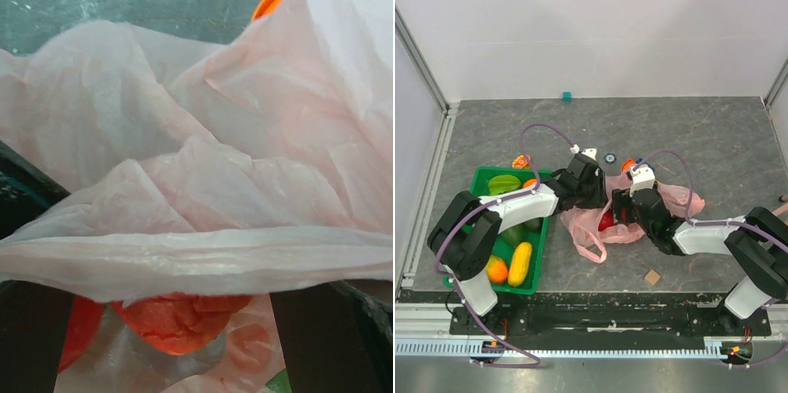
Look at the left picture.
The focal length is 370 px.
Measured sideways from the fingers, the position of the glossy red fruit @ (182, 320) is 0.4 centimetres right.
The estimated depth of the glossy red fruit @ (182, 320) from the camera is 12.6 centimetres.
